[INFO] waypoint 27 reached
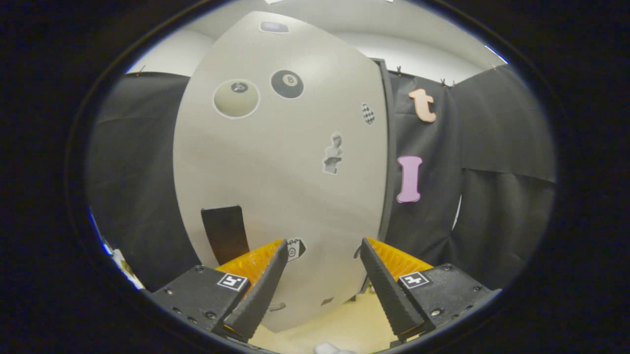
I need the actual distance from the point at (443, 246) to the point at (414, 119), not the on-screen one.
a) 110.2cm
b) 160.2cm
a

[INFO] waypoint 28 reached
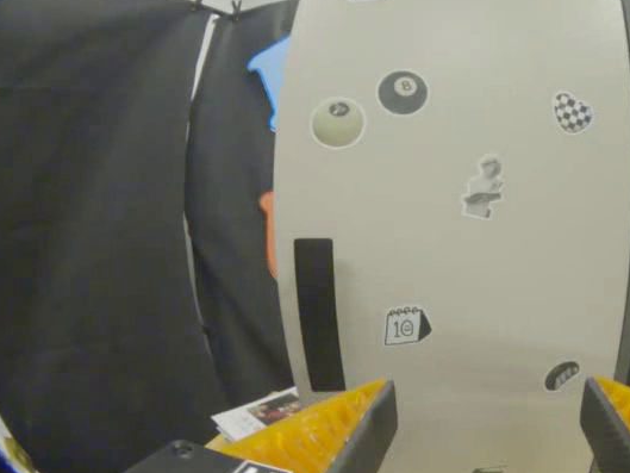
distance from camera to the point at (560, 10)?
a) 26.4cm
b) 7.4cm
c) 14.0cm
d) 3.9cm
a

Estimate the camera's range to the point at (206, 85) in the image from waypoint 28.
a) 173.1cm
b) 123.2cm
b

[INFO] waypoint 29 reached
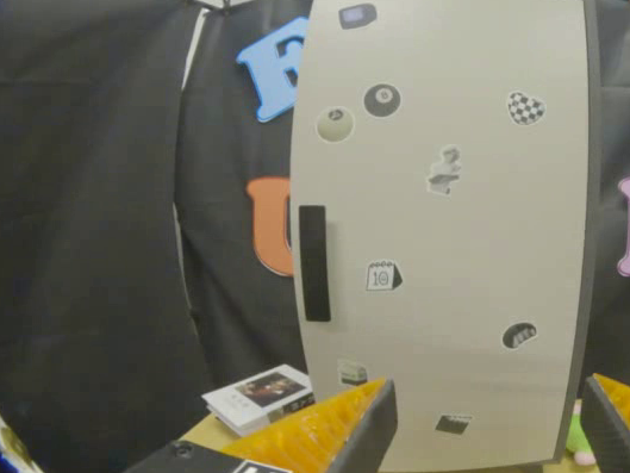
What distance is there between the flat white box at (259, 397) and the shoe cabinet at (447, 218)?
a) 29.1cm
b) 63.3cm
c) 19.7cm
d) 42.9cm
b

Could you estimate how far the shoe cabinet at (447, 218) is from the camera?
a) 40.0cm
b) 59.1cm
a

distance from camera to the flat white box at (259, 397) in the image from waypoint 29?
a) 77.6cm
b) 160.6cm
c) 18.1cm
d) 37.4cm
a

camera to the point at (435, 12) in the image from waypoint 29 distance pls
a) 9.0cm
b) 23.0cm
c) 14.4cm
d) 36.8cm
d

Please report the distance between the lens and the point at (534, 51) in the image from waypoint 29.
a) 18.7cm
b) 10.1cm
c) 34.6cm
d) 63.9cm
c

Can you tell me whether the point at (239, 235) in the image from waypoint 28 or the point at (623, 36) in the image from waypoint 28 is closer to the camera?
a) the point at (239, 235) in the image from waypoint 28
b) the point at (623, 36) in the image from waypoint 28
b

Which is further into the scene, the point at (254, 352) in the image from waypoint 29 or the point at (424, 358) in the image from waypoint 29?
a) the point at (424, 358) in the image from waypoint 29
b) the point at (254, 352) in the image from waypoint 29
b

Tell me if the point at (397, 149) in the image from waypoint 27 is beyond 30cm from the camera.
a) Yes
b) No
a

